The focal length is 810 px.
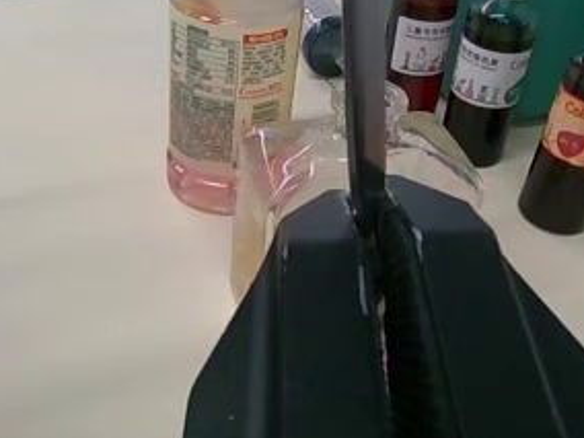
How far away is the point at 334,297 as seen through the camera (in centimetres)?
7.0

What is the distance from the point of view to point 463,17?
450mm

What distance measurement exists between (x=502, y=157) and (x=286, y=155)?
0.205 metres

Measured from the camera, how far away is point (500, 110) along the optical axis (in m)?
0.447

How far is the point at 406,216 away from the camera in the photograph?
0.081m

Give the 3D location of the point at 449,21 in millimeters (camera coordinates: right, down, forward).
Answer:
(88, -111, 445)

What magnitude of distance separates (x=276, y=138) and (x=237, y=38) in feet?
0.204

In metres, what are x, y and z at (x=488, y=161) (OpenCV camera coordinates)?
(0.114, -0.034, 0.470)

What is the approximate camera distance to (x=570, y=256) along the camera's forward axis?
0.421 metres

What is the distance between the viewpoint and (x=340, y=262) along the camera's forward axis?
0.241 feet

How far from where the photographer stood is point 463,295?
0.234 ft

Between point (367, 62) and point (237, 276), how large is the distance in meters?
0.288

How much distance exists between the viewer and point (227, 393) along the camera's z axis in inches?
2.68

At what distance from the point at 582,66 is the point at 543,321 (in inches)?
13.80

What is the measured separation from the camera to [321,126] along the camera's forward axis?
0.331 meters

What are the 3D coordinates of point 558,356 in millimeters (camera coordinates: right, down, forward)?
(22, 11, 69)

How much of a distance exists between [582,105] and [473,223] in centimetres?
34.0
